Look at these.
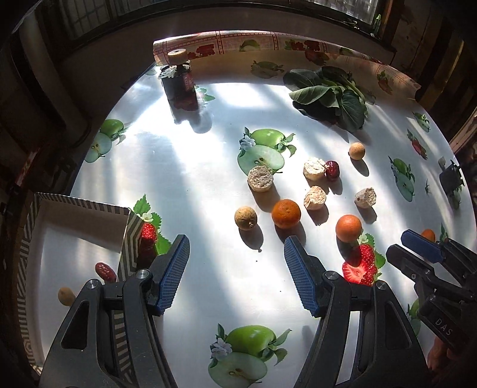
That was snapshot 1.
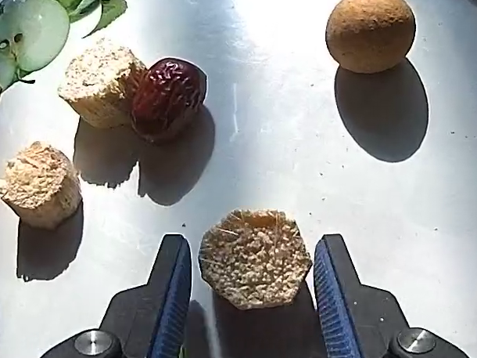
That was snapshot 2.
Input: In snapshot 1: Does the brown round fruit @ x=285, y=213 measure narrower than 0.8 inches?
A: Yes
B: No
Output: B
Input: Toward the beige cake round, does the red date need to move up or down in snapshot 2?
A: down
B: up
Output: A
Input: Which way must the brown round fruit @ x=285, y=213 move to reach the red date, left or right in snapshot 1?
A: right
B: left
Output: B
